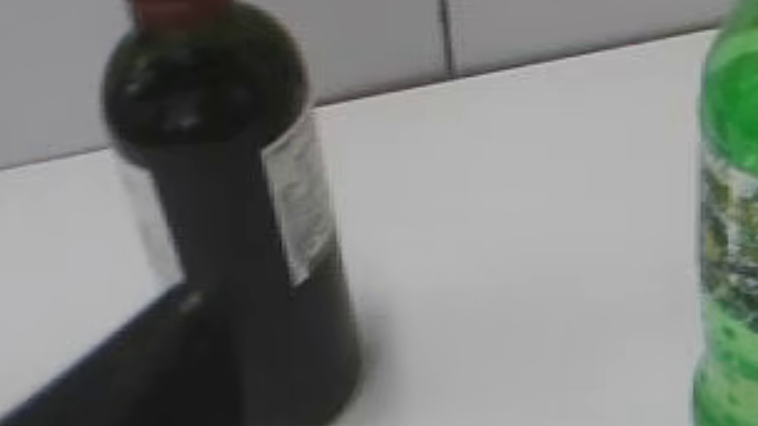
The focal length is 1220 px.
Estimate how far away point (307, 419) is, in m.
0.397
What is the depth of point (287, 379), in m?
0.383
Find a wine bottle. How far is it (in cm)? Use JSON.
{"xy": [205, 83], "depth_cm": 32.1}
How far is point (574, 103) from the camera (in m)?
0.538
